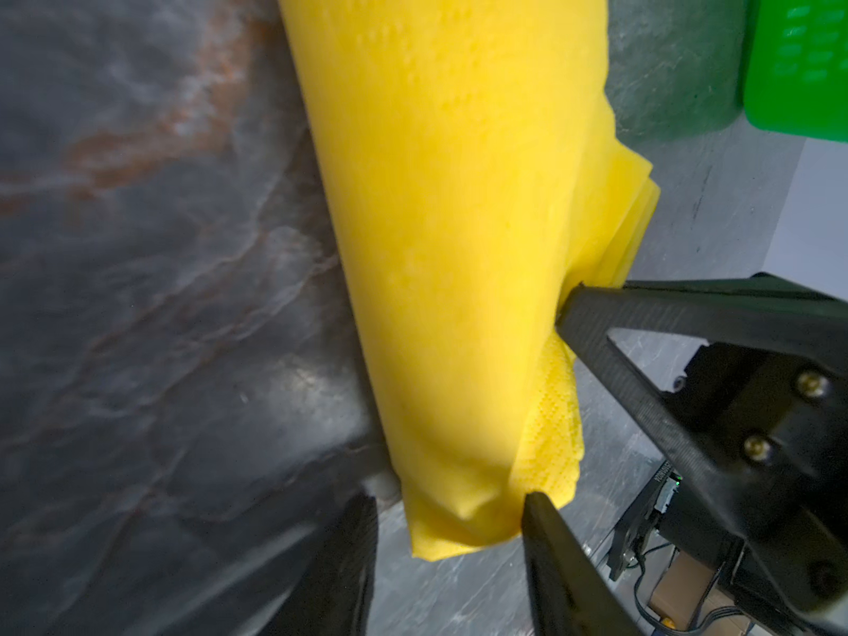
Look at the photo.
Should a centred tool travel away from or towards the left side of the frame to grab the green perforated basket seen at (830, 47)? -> away from
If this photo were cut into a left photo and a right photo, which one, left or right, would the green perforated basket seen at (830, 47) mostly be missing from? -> left
